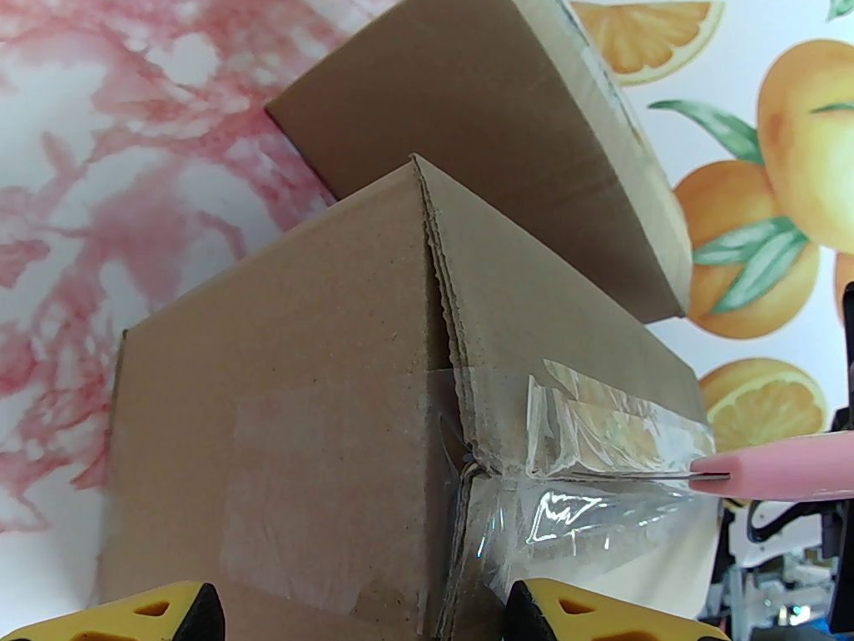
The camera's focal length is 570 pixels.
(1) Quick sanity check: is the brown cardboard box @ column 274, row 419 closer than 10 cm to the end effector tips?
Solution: yes
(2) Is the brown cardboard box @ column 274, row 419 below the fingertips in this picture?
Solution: no
